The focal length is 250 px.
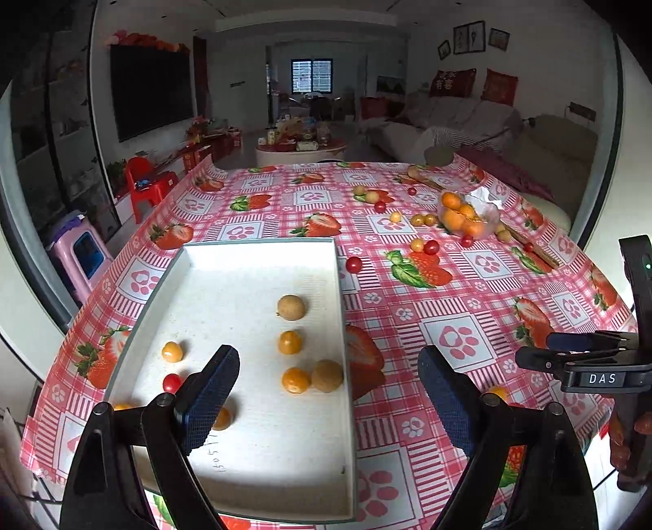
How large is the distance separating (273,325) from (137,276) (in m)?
0.218

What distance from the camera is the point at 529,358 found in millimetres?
148

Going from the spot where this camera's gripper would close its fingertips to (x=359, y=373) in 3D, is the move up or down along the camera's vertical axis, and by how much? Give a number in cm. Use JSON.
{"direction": "down", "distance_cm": 4.8}

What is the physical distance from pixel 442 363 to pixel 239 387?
0.167m

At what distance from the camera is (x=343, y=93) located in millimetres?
4416

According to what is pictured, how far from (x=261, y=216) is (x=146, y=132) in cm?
266.3

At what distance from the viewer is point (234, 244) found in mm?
305

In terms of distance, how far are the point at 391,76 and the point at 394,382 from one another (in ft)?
17.445

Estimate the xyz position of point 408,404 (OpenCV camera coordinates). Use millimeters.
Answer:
(67, 105, 185)

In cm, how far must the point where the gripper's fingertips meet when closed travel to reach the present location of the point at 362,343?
11.2

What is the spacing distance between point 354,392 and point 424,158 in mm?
1652

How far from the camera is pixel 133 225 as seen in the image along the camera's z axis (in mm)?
1544

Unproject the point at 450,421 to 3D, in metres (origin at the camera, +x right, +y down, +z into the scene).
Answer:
(0.042, 0.049, 0.069)

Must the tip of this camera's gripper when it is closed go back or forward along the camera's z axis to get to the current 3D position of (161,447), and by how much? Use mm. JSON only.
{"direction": "back", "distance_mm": 85}

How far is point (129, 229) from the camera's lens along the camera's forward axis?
4.920ft

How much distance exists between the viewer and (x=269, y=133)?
1.734 meters

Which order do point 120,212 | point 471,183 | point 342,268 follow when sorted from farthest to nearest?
point 120,212 > point 471,183 > point 342,268

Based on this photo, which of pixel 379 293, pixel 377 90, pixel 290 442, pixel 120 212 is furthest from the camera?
pixel 377 90

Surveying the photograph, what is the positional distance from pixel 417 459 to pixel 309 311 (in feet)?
0.575

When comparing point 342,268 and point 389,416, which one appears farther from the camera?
point 342,268

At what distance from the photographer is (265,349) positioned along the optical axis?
0.221 m

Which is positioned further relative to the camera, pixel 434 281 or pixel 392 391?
pixel 434 281

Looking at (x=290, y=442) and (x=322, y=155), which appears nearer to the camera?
(x=290, y=442)

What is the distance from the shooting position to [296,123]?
1.769 metres

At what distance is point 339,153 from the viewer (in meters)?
1.772

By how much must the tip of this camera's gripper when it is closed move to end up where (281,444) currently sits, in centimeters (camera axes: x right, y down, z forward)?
(-3.5, 8.8, 2.5)

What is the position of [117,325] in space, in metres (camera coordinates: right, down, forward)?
(-0.250, 0.055, 0.216)
